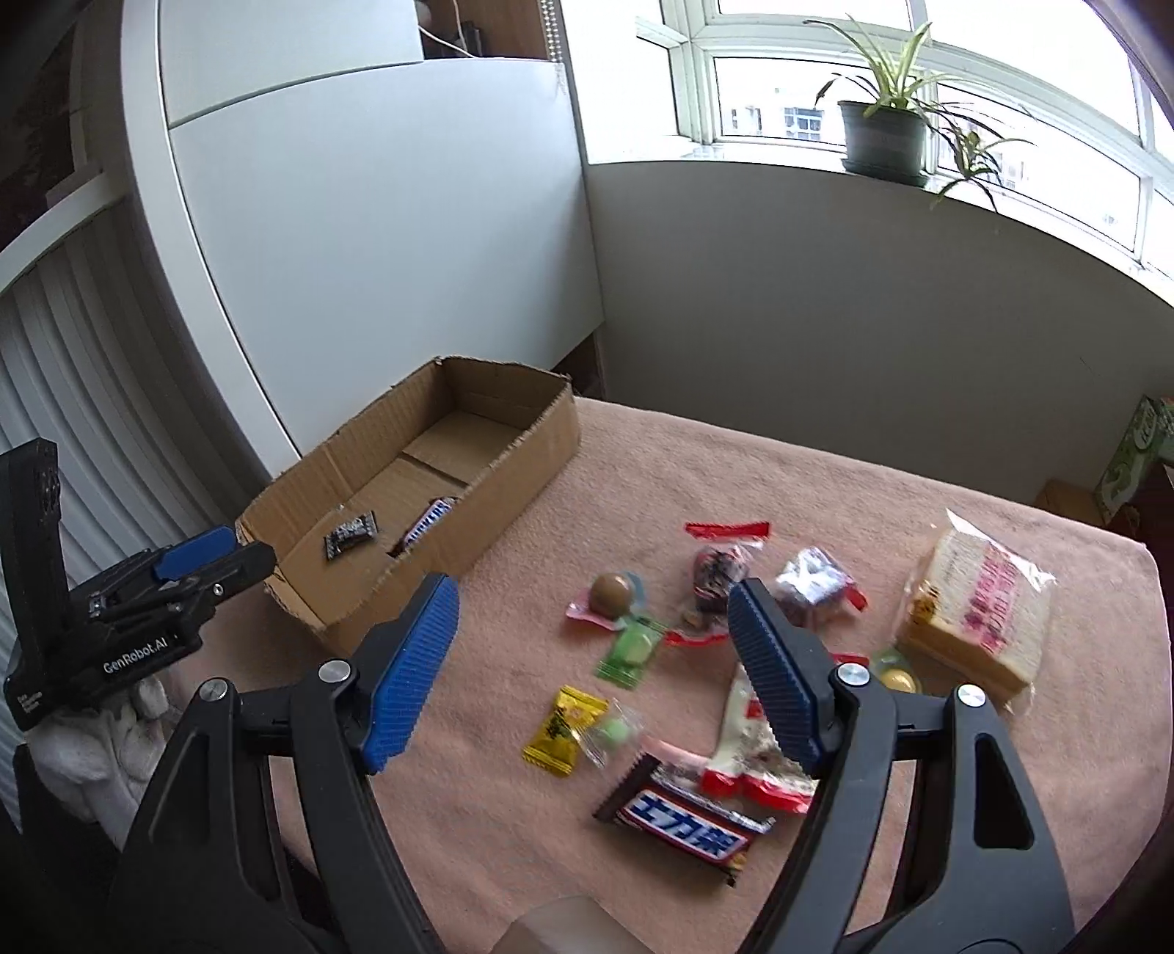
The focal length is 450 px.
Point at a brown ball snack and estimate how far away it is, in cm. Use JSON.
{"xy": [613, 594], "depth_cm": 25.1}
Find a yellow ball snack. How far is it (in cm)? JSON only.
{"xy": [552, 750], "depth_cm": 19.3}
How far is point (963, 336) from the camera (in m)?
0.499
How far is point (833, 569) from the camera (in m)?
0.221
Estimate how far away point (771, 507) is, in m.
0.297
